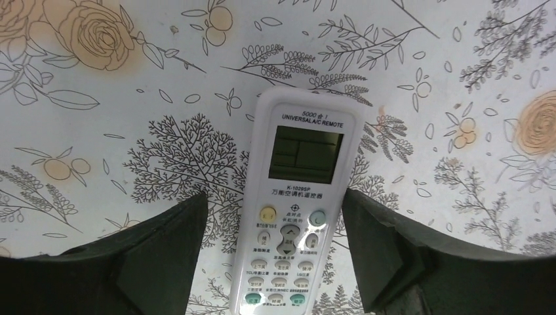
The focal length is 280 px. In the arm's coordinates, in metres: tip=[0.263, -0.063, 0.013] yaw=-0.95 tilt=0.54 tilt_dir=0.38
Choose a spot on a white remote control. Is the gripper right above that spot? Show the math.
White remote control: at (307, 129)
Where the gripper would land: (275, 195)
Error right in the picture ≈ 0.016 m
Error up in the picture ≈ 0.036 m
Picture right, in the arm's axes = (cos(yaw), sin(yaw)) = (cos(-0.95), sin(-0.95)) = (0.582, -0.813)
Picture up, in the arm's axes = (-sin(yaw), cos(yaw)) = (0.813, 0.582)
Move = error right × picture right + error up × picture up = 0.016 × (0.582, -0.813) + 0.036 × (0.813, 0.582) = (0.039, 0.008) m
New position = tip + move = (0.263, -0.063) + (0.039, 0.008) = (0.302, -0.055) m
Distance to move = √(0.039² + 0.008²) = 0.040 m
Lined up (within 0.02 m)? 0.040 ≥ 0.02, so no
